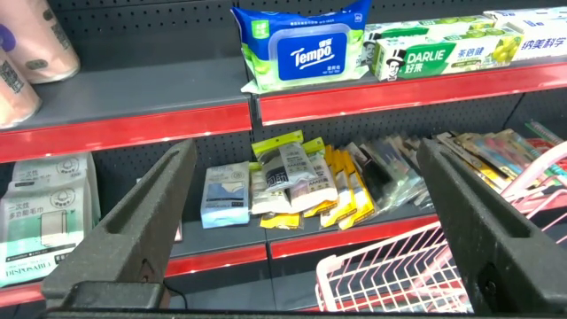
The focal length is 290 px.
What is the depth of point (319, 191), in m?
0.754
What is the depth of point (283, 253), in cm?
73.5
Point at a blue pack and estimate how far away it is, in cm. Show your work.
Position in the image: (302, 50)
Edge pixels: (242, 50), (362, 43)
Size in pixels = sqrt((362 - 242)^2 + (50 - 43)^2) = 120 px
Real size: about 16.6 cm
Depth = focal length * real size / size in pixels = 290 * 16.6 / 120 = 40.1 cm
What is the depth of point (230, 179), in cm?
80.1
